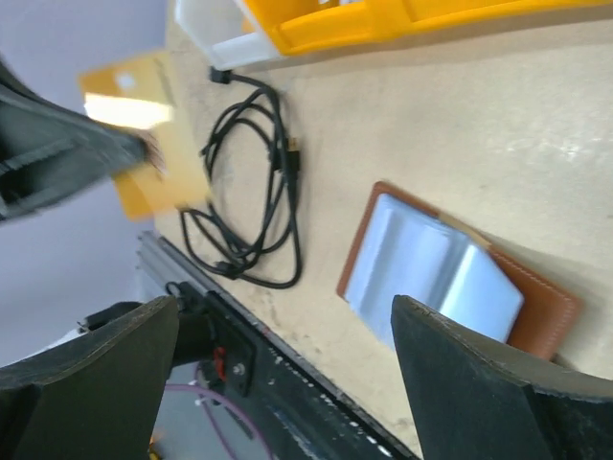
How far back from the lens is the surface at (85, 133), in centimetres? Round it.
Estimated at 22 centimetres.
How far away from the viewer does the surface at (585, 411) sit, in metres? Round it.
Maybe 0.05 metres.
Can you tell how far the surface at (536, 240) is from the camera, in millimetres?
Its depth is about 238 millimetres.
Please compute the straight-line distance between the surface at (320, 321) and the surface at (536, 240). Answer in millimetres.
roughly 205 millimetres
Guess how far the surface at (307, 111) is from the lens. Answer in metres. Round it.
0.38 metres or so.
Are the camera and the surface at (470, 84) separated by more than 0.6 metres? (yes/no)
no
